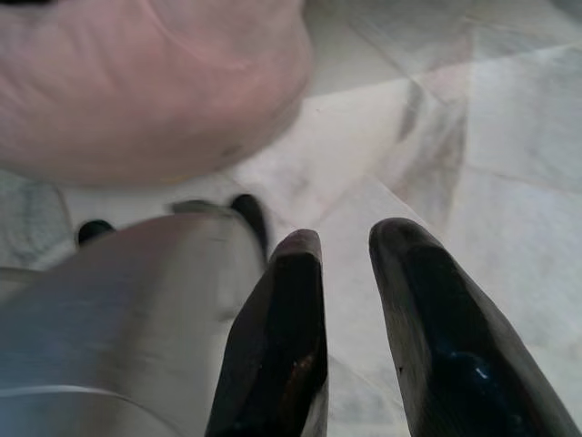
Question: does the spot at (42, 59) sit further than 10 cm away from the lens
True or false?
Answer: true

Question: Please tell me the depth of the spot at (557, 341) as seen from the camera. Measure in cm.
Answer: 69.1 cm

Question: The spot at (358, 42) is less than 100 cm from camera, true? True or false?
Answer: true

